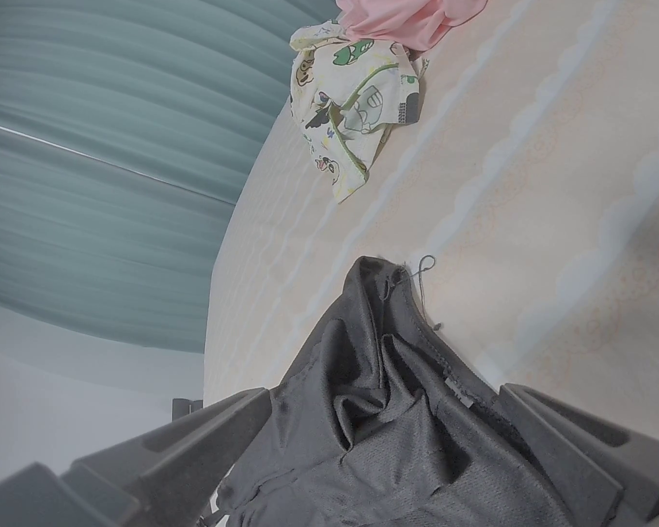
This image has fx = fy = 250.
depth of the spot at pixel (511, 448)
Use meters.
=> Around 0.068 meters.
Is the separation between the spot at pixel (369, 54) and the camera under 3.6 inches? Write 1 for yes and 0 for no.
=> 0
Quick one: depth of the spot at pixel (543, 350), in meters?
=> Looks like 0.078 meters.
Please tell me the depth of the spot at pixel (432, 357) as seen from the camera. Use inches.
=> Somewhere near 4.8 inches.
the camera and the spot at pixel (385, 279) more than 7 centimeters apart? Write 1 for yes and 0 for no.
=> 1
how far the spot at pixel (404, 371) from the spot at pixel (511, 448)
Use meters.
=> It comes to 0.070 meters.
